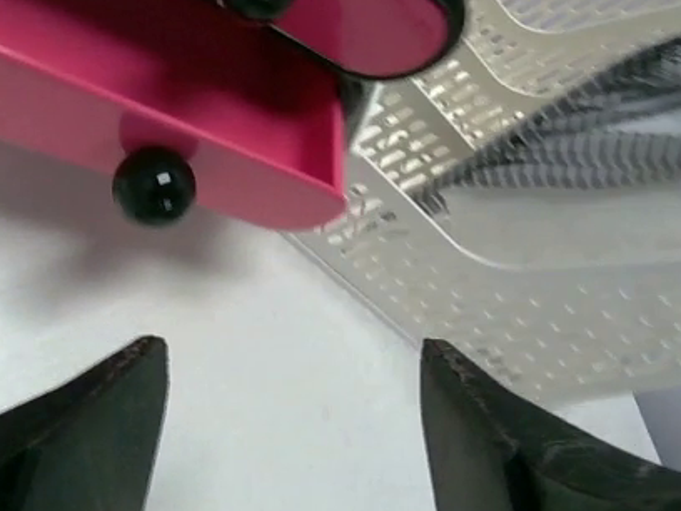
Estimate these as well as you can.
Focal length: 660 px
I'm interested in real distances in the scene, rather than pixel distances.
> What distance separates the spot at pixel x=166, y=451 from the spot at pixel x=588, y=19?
49.0 centimeters
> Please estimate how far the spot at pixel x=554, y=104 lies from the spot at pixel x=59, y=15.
25.7 centimeters
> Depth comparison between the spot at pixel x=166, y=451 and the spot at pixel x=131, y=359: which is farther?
The spot at pixel x=166, y=451
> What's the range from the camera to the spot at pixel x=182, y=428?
32.4 centimeters
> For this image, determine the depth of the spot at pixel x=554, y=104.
37.0 centimeters
